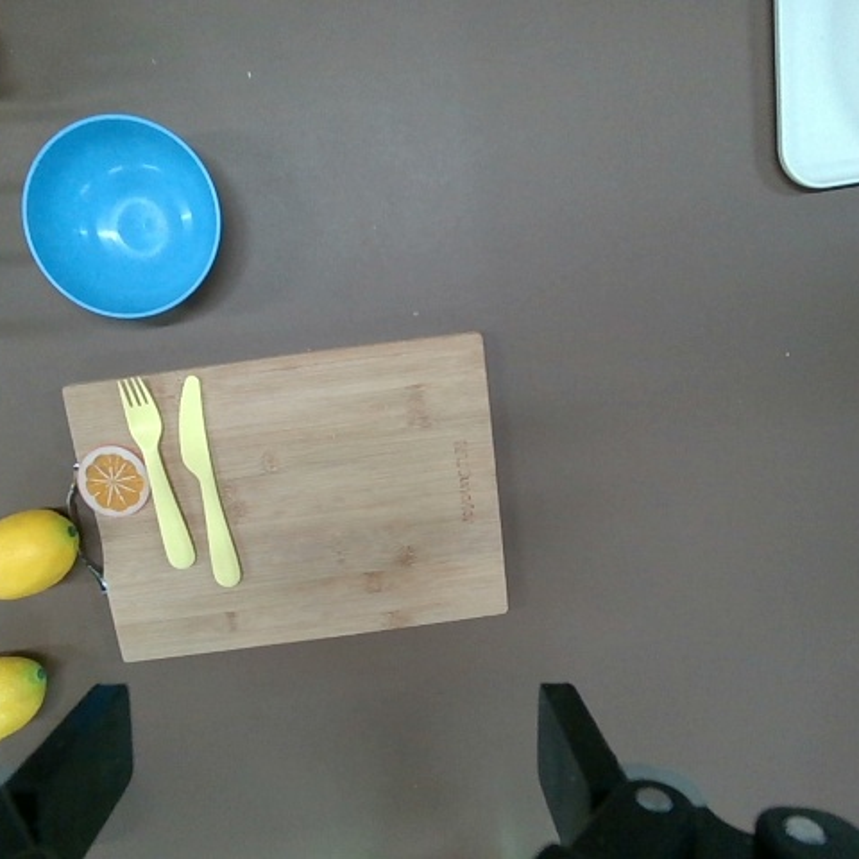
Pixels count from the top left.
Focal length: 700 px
Q1. How far apart are the cutting board at (x=351, y=455) and the orange at (x=113, y=484) in real space, point to point? (in m) Digits only.
A1. 0.190

Q2. How wide does the cutting board at (x=351, y=455) measure? (in m) Digits only.
A2. 0.323

Q3. the orange at (x=113, y=484), width
(in m) Digits only.
A3. 0.055

